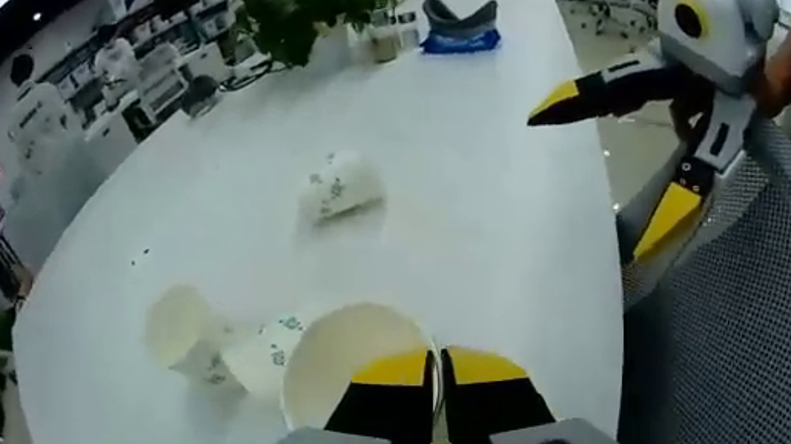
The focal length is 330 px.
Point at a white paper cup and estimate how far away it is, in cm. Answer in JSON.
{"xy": [344, 185], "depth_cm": 31.5}
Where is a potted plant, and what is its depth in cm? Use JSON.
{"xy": [294, 5], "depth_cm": 52.7}
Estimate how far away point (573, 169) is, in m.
0.35
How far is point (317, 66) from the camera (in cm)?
69.6
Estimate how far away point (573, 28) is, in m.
3.20
